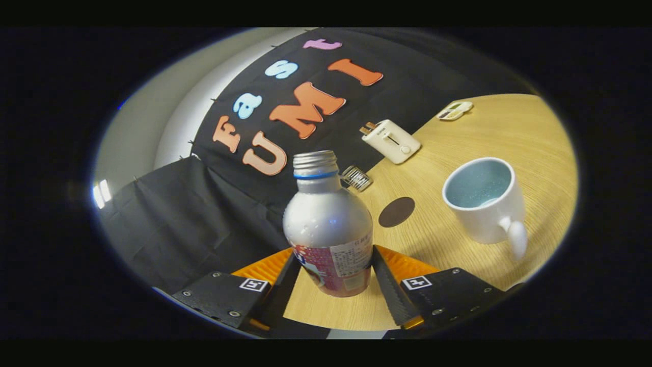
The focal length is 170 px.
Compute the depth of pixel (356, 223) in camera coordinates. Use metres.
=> about 0.098 metres
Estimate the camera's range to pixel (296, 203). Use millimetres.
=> about 104 millimetres
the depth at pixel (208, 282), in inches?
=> about 2.4 inches
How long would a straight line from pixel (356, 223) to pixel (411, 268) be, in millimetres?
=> about 54 millimetres
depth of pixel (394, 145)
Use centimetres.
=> about 47.2 centimetres
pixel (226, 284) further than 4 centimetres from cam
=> yep
